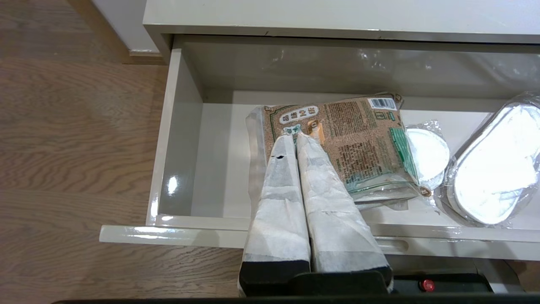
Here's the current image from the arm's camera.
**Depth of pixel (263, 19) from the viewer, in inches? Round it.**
15 in

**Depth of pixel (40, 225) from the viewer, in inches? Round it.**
36 in

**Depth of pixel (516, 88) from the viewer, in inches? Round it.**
21 in

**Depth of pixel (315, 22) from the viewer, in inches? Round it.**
15 in

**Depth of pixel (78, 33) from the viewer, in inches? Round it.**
44 in

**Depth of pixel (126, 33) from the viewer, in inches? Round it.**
37 in

